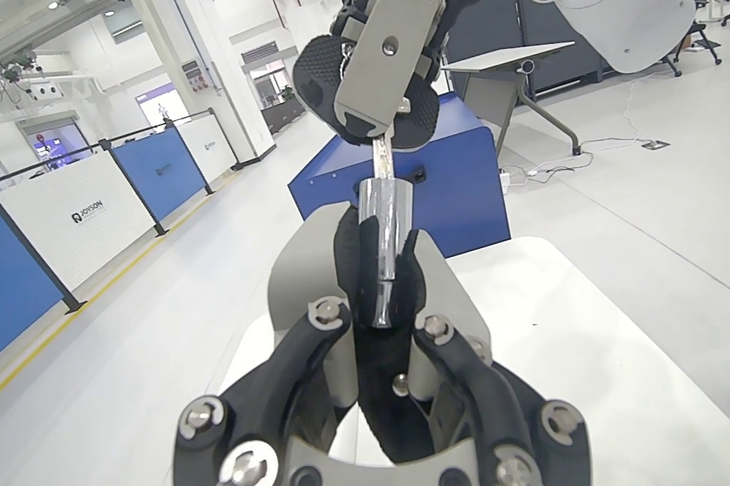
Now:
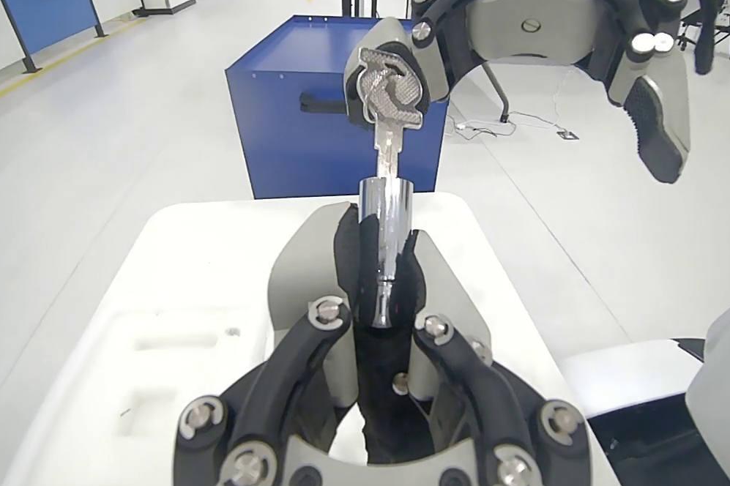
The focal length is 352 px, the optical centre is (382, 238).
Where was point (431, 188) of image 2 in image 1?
[508, 236]
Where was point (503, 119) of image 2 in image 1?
[576, 152]
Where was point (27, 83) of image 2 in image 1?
[160, 243]
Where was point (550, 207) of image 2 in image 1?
[664, 225]
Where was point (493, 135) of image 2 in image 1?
[570, 170]
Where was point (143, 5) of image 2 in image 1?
[237, 161]
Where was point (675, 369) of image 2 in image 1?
out of view
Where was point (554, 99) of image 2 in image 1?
[626, 116]
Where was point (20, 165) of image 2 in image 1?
[158, 311]
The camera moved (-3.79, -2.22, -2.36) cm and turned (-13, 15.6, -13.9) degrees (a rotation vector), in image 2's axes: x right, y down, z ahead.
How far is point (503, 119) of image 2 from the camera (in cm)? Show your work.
Same point in image 1: (576, 152)
Lens distortion: small
Without the rotation = (576, 152) rotated by (13, -15.6, 13.9) degrees = (497, 114)
Shift in x = 497 − 503 = -6 px, too small to triangulate
Estimated depth ≈ 260.3 cm
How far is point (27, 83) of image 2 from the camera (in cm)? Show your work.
Same point in image 1: (160, 243)
Lens distortion: too large to triangulate
Estimated depth ≈ 290.6 cm
